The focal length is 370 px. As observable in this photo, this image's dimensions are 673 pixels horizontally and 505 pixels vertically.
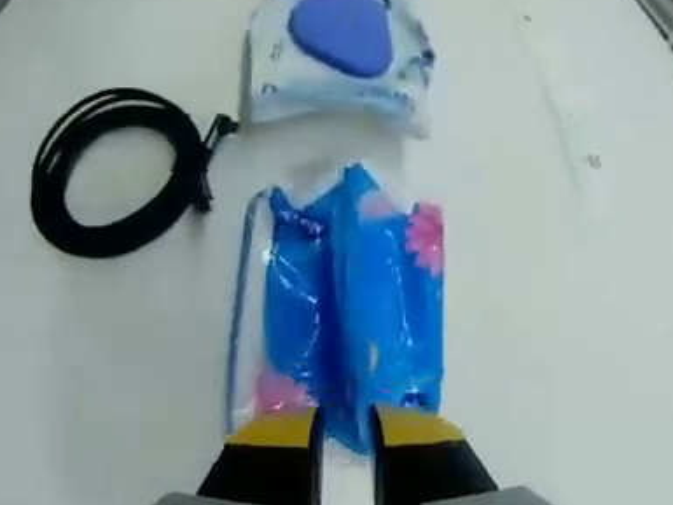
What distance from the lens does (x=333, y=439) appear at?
16.5cm

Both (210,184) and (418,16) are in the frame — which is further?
(418,16)

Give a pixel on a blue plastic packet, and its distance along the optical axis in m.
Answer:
[345,289], 0.162 m

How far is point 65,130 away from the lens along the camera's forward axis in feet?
0.579

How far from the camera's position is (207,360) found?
0.168 metres

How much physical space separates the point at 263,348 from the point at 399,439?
0.322 ft

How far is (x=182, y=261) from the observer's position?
0.180 metres

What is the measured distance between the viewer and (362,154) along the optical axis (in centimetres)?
21.9

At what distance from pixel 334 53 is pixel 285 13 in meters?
0.064

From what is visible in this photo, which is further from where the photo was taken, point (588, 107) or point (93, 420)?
point (588, 107)

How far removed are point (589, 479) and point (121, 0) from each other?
53.5 cm

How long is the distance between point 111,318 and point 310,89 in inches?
6.48

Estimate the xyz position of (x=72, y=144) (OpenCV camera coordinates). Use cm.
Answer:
(-16.0, -6.5, 17.6)

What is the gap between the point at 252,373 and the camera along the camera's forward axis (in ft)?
0.556

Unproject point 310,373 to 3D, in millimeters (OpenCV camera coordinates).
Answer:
(-12, 55, 163)

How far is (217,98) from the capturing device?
8.36 inches

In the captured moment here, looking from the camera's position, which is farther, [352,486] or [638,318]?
[638,318]

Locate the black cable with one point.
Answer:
(117,166)

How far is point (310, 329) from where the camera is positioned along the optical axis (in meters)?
0.169

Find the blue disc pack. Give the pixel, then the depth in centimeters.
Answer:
(339,35), 22.6 centimeters
